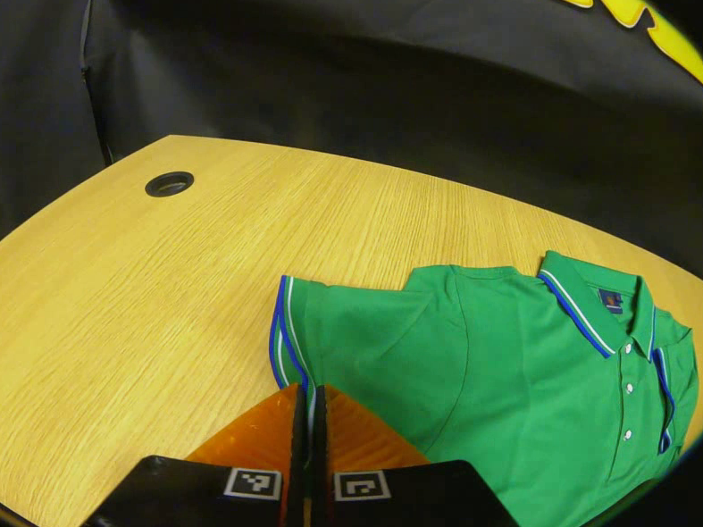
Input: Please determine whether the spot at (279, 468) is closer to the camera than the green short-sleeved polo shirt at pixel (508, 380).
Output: Yes
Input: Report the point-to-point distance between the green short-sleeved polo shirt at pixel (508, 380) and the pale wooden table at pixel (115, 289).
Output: 30 cm
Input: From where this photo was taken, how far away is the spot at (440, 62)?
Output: 24 cm
